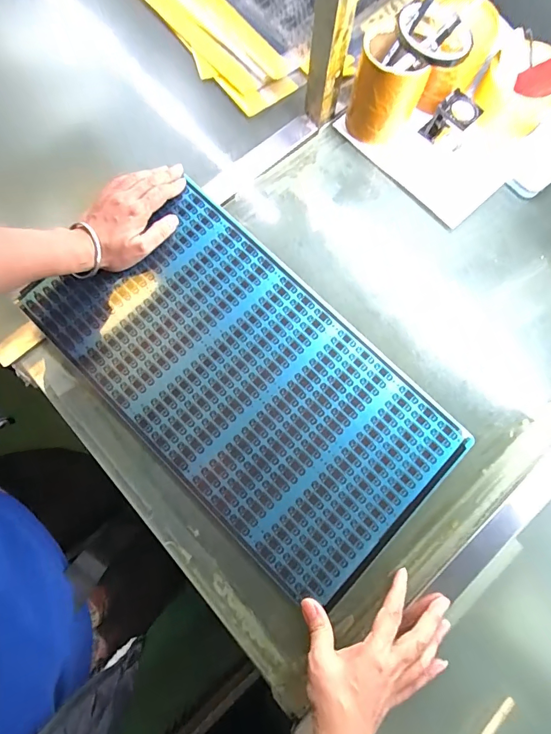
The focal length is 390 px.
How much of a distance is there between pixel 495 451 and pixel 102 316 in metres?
0.47

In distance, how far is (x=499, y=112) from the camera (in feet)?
1.62

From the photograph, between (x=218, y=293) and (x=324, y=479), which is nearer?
(x=324, y=479)

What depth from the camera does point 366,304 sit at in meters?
0.46

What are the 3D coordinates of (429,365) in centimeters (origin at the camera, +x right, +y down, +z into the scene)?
(17.7, -0.2, 45.2)

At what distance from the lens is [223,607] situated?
0.40 m

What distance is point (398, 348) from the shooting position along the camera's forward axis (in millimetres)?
456

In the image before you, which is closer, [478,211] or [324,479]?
[324,479]

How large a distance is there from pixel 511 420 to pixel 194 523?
0.37m

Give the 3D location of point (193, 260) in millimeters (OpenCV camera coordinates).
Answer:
(-99, -128, 470)

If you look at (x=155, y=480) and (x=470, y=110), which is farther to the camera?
(x=470, y=110)

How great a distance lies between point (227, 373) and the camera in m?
0.44

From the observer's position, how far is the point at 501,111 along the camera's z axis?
19.33 inches

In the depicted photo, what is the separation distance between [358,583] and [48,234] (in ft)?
1.60

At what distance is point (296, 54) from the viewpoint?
530mm

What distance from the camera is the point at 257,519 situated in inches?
16.07

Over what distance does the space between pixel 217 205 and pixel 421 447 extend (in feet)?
1.24

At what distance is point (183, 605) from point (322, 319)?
3.217 ft

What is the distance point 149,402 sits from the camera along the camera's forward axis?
1.422 ft

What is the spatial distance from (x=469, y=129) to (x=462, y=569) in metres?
0.53

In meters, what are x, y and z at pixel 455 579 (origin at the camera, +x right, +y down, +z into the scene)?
(0.185, 0.218, 0.402)
